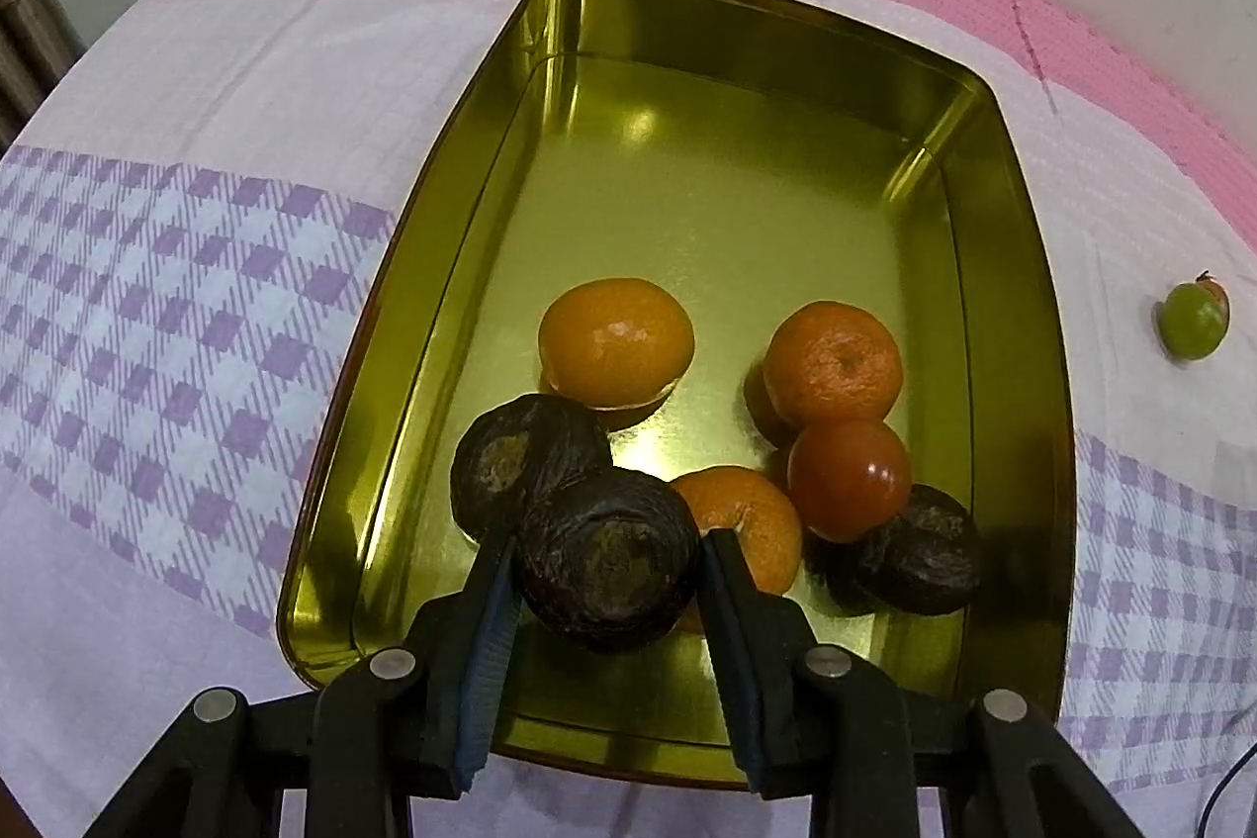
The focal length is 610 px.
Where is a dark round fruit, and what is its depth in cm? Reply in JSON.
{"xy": [605, 570], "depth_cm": 10.5}
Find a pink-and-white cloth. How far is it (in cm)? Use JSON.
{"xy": [117, 365], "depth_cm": 15.9}
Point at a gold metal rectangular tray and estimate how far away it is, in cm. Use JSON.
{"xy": [760, 155], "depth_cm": 20.7}
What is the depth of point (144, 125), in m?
0.198
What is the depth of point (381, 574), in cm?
14.4
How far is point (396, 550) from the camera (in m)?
0.147
